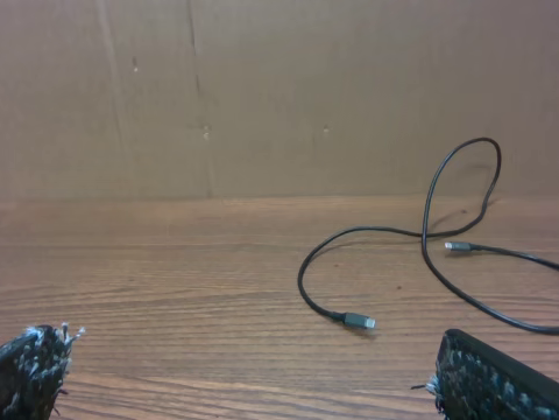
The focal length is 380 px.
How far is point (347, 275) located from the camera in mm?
433

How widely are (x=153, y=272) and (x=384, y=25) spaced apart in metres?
0.45

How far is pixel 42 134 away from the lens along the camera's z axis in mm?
627

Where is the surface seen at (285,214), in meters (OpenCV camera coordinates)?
(0.009, 0.006, 0.580)

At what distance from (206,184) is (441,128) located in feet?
1.25

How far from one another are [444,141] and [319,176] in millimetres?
193

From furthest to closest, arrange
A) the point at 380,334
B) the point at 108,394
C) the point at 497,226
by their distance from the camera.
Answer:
the point at 497,226 > the point at 380,334 > the point at 108,394

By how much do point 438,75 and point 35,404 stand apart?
591 millimetres

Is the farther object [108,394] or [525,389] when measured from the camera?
[108,394]

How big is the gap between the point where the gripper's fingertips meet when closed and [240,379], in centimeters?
24.0

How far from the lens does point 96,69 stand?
0.58 meters

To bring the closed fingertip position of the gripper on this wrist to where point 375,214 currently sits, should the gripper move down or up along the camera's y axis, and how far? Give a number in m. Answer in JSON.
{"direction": "up", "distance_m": 0.029}

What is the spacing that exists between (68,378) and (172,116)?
0.41 m

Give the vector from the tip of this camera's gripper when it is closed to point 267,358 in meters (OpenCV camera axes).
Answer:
(-0.005, 0.095, 0.233)

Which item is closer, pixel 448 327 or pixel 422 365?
pixel 422 365

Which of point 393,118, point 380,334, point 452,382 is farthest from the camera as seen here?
point 393,118

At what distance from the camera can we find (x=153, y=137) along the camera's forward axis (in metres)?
0.61

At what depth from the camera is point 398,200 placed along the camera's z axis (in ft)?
1.99

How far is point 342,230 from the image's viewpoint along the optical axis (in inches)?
20.38

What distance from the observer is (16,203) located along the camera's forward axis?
0.68m

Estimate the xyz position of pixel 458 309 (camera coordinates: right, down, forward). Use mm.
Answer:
(172, 96, 375)

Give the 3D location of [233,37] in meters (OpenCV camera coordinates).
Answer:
(-0.067, -0.250, 0.544)

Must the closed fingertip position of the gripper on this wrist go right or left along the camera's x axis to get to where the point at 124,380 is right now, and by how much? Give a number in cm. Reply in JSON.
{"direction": "left", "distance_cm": 12.5}

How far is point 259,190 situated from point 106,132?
27.5 centimetres

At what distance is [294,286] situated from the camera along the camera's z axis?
41.9cm

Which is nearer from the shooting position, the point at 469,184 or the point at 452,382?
the point at 452,382

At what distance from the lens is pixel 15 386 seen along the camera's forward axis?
7.2 cm
